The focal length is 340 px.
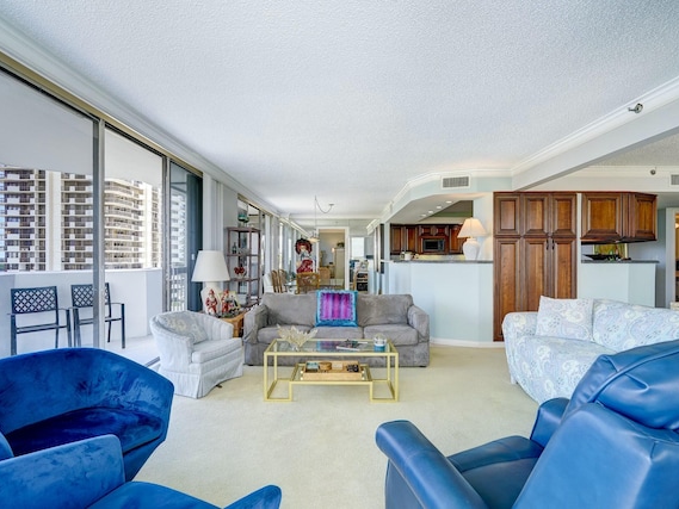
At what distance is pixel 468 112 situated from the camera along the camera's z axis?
2.91 m

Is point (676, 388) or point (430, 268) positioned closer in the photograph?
point (676, 388)

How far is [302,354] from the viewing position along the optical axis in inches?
120

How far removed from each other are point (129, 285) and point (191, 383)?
2.26 meters

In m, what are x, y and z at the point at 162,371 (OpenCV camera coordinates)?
(-1.63, 1.08, 3.14)

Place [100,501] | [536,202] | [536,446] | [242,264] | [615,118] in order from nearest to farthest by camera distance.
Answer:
[100,501], [536,446], [615,118], [536,202], [242,264]

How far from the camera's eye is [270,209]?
28.4ft

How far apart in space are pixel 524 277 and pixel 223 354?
162 inches

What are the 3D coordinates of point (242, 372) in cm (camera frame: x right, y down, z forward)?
(-103, 126, 364)

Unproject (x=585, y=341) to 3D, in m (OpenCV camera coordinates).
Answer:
(2.17, 0.77, 3.00)

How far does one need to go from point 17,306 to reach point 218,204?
2.75 m

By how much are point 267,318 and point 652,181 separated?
221 inches

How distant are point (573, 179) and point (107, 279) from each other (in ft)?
21.3

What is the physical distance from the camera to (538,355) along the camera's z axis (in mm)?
2808

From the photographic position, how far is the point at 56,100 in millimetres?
2455

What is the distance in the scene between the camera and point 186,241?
4536mm

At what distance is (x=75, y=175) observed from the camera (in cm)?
285

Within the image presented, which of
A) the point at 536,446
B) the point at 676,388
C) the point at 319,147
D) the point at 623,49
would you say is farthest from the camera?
the point at 319,147

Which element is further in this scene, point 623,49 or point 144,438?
point 623,49

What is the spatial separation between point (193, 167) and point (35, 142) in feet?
6.40

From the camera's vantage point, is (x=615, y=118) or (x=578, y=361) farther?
(x=615, y=118)

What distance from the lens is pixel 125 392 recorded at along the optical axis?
1.84 m

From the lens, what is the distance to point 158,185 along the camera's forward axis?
4129 millimetres
